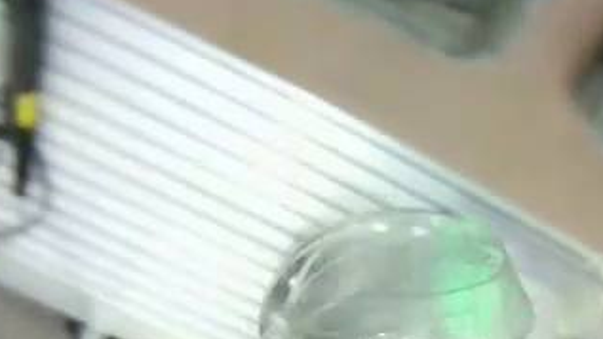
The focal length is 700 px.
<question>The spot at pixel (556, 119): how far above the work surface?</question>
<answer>0 centimeters</answer>
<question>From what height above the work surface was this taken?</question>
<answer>48 centimeters</answer>
